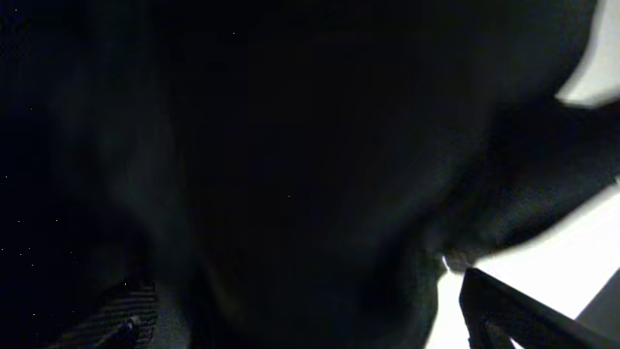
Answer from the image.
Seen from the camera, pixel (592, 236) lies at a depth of 40.3 centimetres.
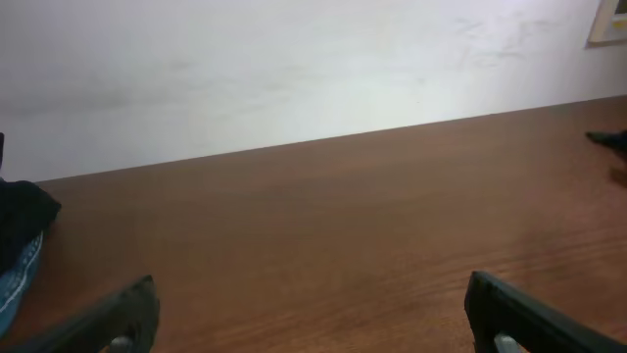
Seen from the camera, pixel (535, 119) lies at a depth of 69.9 centimetres.
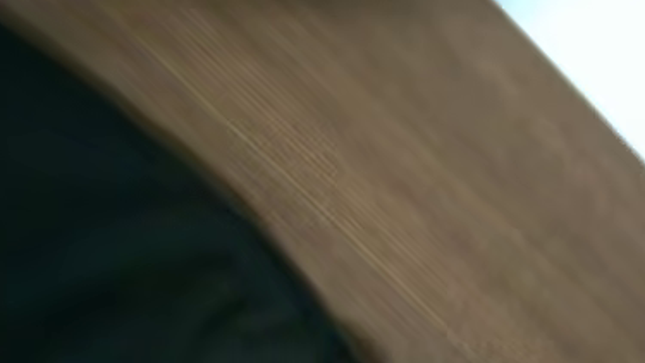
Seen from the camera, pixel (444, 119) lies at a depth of 27.6 centimetres.
